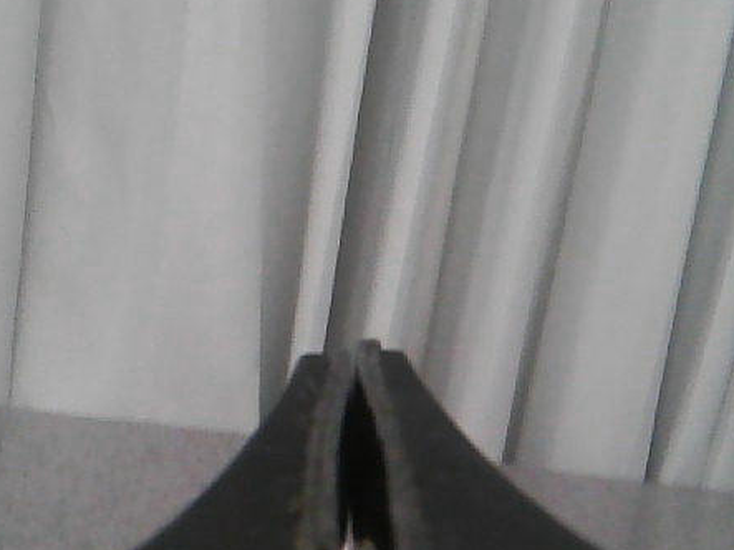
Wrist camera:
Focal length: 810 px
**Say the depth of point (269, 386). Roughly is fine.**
0.68 metres

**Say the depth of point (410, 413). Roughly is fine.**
0.10 metres

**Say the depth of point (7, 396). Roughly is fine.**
0.62 metres

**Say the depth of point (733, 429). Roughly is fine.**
0.77 metres

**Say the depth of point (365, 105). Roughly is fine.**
0.67 metres

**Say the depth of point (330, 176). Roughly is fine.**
0.65 metres

